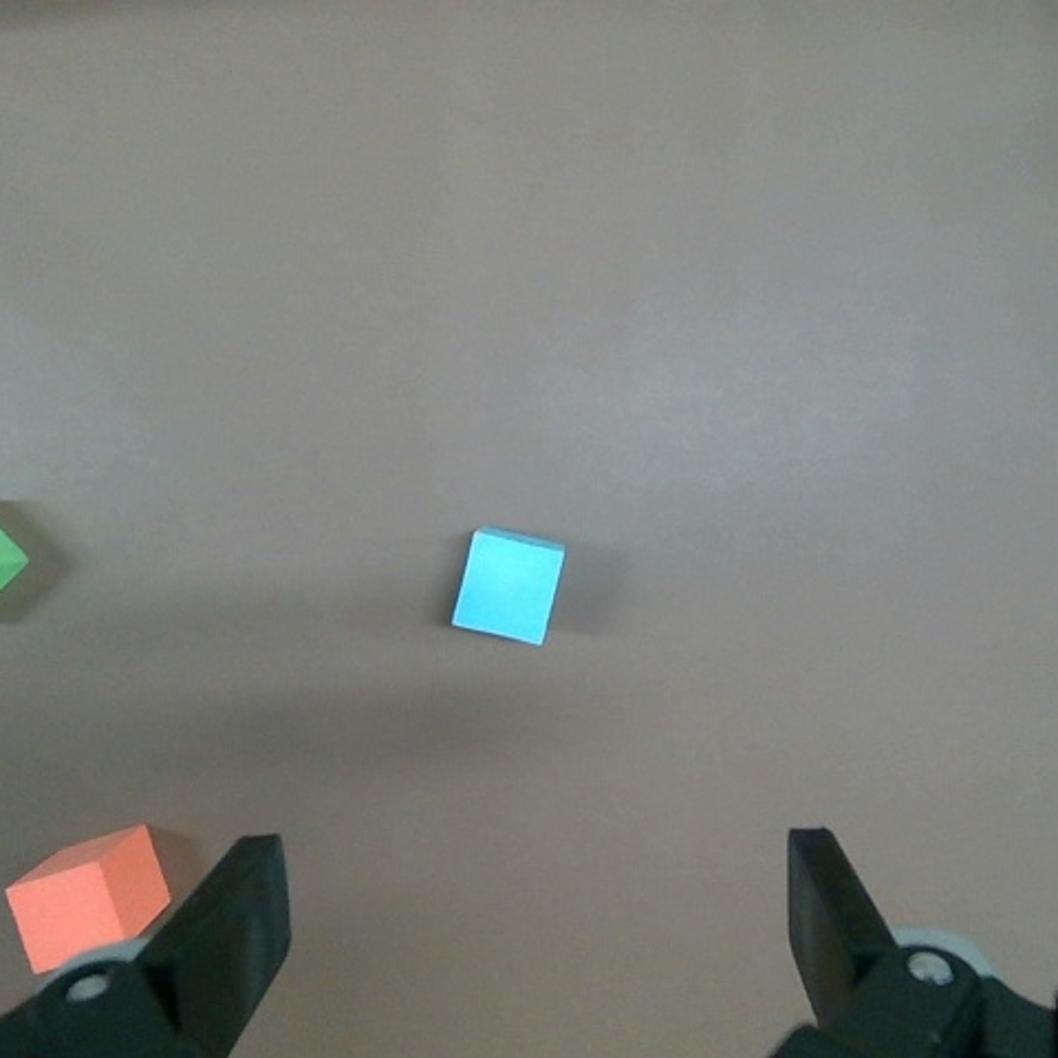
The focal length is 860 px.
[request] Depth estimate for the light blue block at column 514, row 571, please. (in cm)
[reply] 53.5 centimeters
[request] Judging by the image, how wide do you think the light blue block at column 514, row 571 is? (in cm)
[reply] 5.7 centimeters
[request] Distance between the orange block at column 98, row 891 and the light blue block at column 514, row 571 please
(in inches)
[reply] 13.1 inches
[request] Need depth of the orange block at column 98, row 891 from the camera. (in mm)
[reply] 535 millimeters
